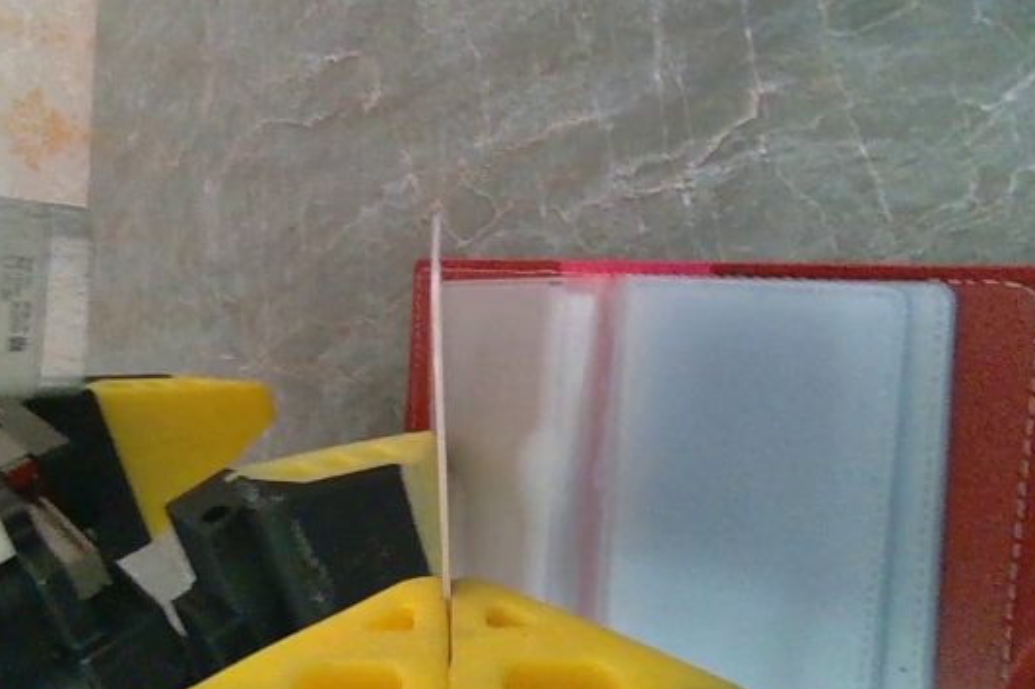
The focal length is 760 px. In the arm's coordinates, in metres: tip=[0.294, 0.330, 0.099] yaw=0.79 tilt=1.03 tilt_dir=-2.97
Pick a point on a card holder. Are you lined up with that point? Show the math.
Card holder: pixel (1006, 433)
Where the gripper would land, going straight down: (768, 540)
Gap right in the image ≈ 0.035 m
Gap up in the image ≈ 0.021 m
Image right, in the arm's axes = (cos(yaw), sin(yaw)) = (cos(0.79), sin(0.79)) = (0.704, 0.710)
Image up, in the arm's axes = (-sin(yaw), cos(yaw)) = (-0.710, 0.704)
Move = gap right × image right + gap up × image up = 0.035 × (0.704, 0.710) + 0.021 × (-0.710, 0.704) = (0.010, 0.040) m
New position = tip + move = (0.294, 0.330) + (0.010, 0.040) = (0.304, 0.370) m
Distance to move = √(0.010² + 0.040²) = 0.041 m
Lined up (within 0.02 m)? 0.041 ≥ 0.02, so no
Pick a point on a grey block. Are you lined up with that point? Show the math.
Grey block: pixel (18, 278)
Where the gripper would land, going straight down: (768, 540)
Gap right in the image ≈ -0.108 m
Gap up in the image ≈ 0.051 m
Image right, in the arm's axes = (cos(yaw), sin(yaw)) = (cos(0.79), sin(0.79)) = (0.704, 0.710)
Image up, in the arm's axes = (-sin(yaw), cos(yaw)) = (-0.710, 0.704)
Move = gap right × image right + gap up × image up = -0.108 × (0.704, 0.710) + 0.051 × (-0.710, 0.704) = (-0.112, -0.041) m
New position = tip + move = (0.294, 0.330) + (-0.112, -0.041) = (0.182, 0.289) m
Distance to move = √((-0.112)² + (-0.041)²) = 0.119 m
Lined up (within 0.02 m)? 0.119 ≥ 0.02, so no
